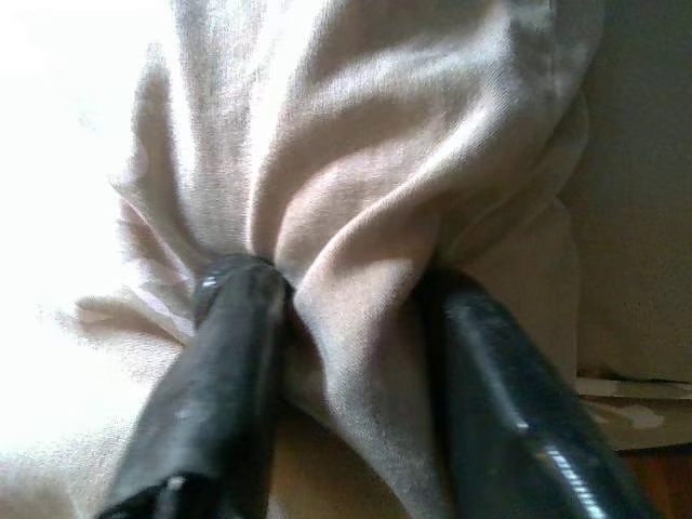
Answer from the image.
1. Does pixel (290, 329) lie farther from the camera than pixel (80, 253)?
no
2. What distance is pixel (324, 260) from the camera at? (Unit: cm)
8
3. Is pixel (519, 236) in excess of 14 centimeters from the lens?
no
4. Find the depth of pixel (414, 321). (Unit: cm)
8
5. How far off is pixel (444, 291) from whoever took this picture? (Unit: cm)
8
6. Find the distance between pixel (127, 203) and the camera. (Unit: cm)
9
